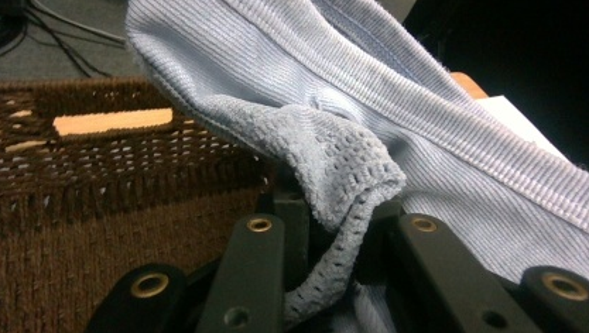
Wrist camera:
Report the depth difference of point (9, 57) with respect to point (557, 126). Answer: 207mm
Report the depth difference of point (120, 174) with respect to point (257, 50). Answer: 180mm
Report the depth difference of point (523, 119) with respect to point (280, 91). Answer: 477mm
